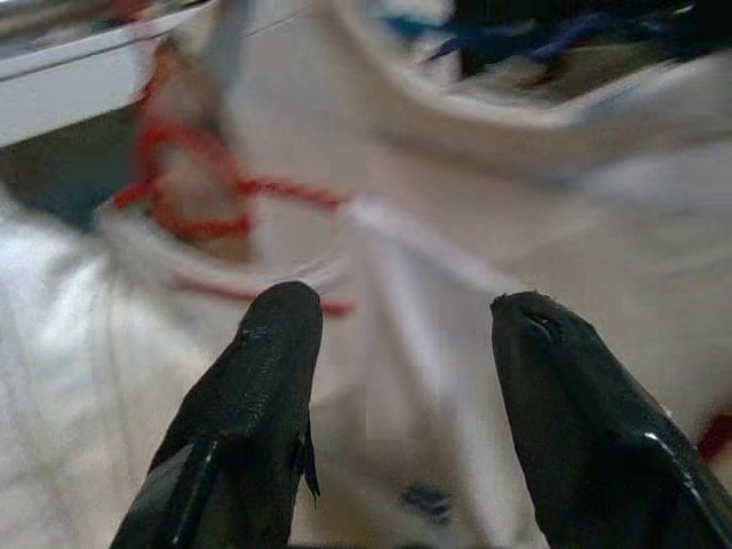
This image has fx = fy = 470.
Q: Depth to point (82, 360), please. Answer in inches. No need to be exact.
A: 6
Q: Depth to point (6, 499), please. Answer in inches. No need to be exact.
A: 6
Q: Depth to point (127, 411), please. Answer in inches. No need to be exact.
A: 6
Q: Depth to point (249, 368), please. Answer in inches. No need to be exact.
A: 3
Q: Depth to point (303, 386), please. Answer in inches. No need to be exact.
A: 3
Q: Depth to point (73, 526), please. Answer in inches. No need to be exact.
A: 6
